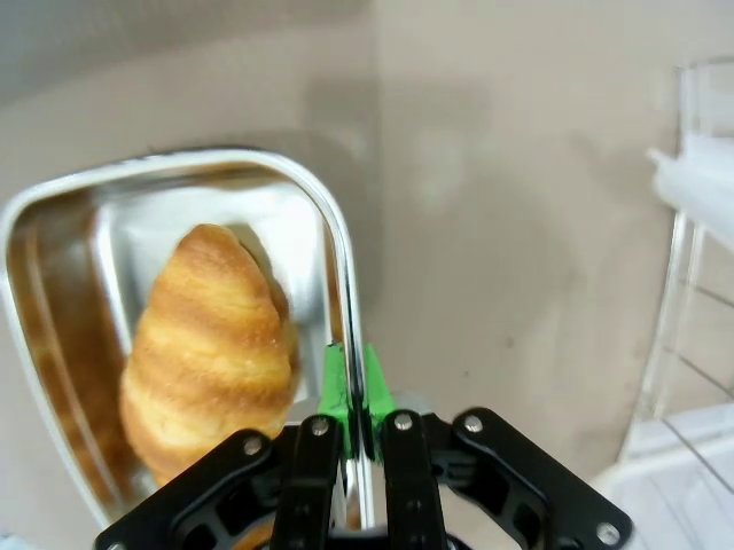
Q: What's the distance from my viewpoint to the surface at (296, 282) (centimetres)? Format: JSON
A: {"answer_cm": 17.2}
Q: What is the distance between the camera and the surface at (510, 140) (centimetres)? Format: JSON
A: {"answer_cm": 16.4}
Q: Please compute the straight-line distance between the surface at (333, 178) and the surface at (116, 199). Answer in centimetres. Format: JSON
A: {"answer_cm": 10.0}
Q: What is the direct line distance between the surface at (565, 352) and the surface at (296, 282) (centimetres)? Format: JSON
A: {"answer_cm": 13.0}
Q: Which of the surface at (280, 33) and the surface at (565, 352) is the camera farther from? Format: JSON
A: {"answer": "surface at (565, 352)"}
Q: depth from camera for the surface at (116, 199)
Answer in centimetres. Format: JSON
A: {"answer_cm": 16.1}
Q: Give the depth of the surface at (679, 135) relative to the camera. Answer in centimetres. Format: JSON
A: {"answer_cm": 15.6}
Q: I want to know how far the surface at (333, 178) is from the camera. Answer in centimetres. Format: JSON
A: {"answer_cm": 17.2}
